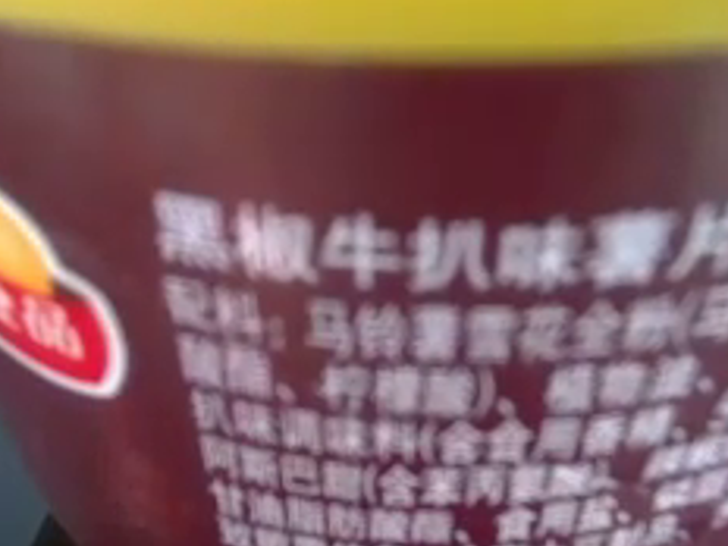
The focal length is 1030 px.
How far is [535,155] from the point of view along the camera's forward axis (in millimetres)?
32

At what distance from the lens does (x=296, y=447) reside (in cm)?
4.2

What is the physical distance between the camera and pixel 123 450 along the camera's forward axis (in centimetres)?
4.6

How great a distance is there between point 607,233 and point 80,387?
23 mm

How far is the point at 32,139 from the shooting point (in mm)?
34

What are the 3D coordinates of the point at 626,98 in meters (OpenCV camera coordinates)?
(0.008, -0.005, 0.031)

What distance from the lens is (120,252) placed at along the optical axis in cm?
3.7

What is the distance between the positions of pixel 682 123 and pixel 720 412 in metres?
0.01

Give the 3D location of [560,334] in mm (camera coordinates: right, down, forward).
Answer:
(7, 2, 37)

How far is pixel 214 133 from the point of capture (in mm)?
32

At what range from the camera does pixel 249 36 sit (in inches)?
1.18

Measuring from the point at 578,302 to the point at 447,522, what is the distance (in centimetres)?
1.4

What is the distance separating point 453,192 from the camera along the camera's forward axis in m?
0.03

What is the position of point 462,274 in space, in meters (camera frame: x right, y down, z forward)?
(0.003, 0.000, 0.035)

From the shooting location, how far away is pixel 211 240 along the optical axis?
0.04m
